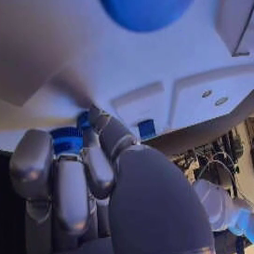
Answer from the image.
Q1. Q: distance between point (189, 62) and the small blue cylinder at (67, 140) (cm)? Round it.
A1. I'd say 14 centimeters.

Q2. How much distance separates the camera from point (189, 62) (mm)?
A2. 101 millimeters, roughly.

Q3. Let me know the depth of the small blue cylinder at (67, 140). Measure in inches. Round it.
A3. 6 inches, roughly.

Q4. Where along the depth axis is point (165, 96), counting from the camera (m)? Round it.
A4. 0.14 meters, roughly.

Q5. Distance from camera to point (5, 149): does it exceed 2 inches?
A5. yes

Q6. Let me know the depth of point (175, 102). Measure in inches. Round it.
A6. About 6 inches.

